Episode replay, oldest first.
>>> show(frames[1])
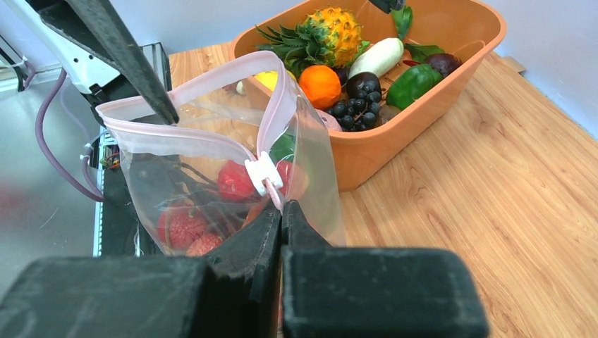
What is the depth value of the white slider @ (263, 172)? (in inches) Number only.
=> 4.8
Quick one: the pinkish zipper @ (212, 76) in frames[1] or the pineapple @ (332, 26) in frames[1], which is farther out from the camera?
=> pineapple
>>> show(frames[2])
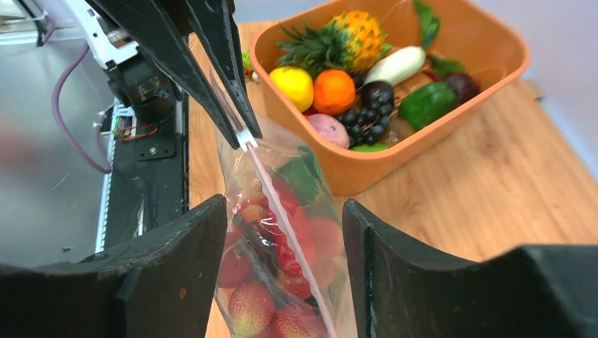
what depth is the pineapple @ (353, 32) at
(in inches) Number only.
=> 17.9
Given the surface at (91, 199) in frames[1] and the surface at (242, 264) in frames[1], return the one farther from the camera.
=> surface at (91, 199) in frames[1]
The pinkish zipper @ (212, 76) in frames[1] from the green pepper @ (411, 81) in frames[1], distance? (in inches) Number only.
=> 14.8
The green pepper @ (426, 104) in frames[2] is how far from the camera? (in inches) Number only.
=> 19.2
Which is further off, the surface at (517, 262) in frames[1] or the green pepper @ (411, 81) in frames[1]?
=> green pepper @ (411, 81) in frames[1]
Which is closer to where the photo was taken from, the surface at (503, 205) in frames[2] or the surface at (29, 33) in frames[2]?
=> surface at (503, 205) in frames[2]
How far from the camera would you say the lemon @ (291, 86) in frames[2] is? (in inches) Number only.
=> 17.4
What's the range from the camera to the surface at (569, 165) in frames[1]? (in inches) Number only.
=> 19.6
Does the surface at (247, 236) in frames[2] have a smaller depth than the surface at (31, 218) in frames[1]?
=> Yep.
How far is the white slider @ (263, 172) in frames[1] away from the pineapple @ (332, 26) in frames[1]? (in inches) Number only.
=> 16.1
